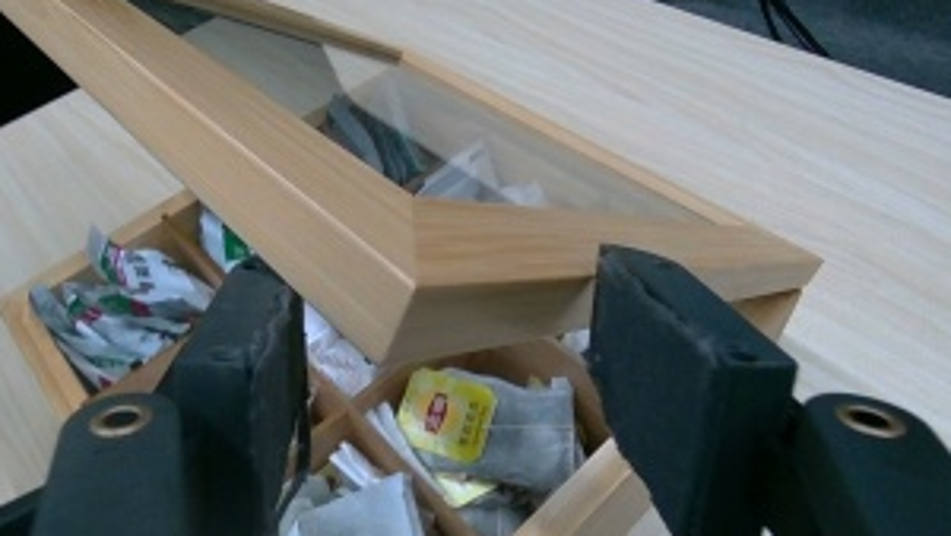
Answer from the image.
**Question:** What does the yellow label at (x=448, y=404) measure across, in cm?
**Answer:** 3.0 cm

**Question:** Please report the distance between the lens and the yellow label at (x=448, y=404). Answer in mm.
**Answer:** 246 mm

